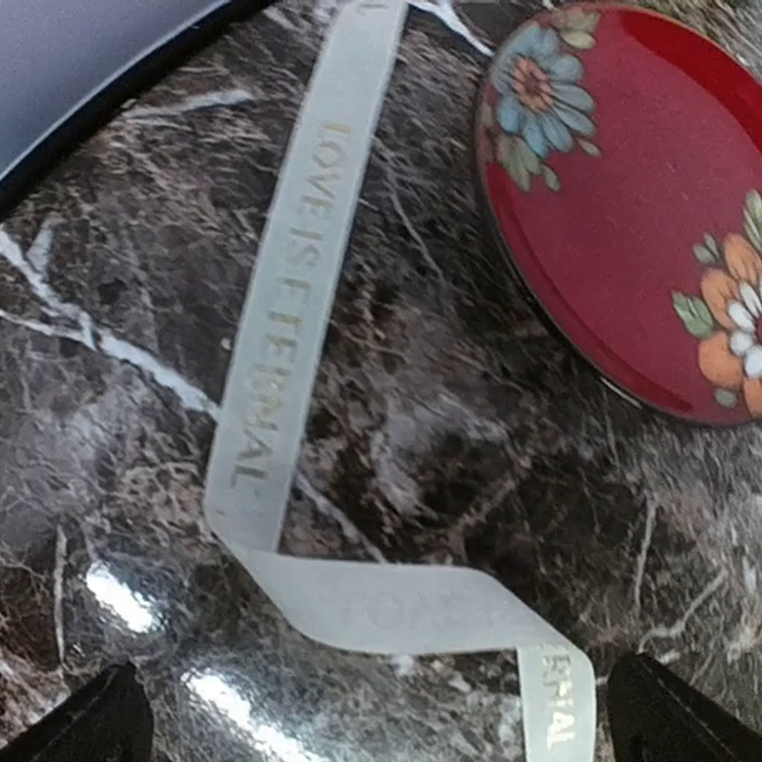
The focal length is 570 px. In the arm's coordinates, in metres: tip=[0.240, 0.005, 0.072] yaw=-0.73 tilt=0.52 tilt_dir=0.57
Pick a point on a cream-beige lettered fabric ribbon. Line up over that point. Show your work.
Cream-beige lettered fabric ribbon: at (366, 607)
Where the gripper would land: (346, 608)
Error right in the image ≈ 0.006 m
Error up in the image ≈ 0.000 m
Image right, in the arm's axes = (cos(yaw), sin(yaw)) = (cos(-0.73), sin(-0.73)) = (0.745, -0.667)
Image up, in the arm's axes = (-sin(yaw), cos(yaw)) = (0.667, 0.745)
Move = error right × image right + error up × image up = 0.006 × (0.745, -0.667) + 0.000 × (0.667, 0.745) = (0.004, -0.004) m
New position = tip + move = (0.240, 0.005) + (0.004, -0.004) = (0.244, 0.001) m
Distance to move = √(0.004² + (-0.004)²) = 0.006 m
Lined up already (within 0.02 m)? 0.006 < 0.02, so yes
